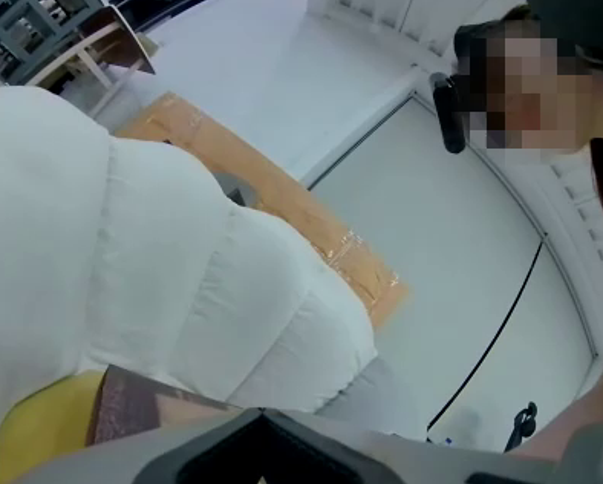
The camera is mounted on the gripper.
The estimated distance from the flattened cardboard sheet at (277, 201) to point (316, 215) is 0.212 m.
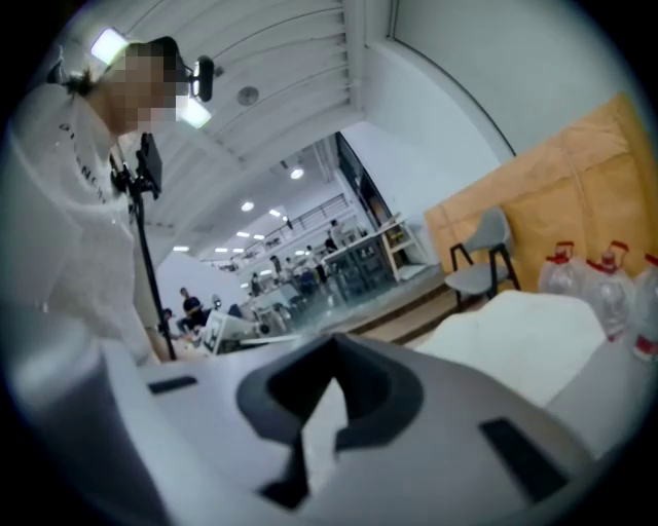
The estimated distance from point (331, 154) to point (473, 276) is 6.715 m.
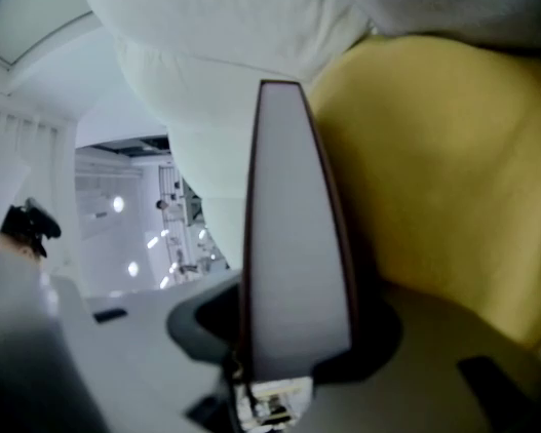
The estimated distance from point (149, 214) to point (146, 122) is 6.555 m.
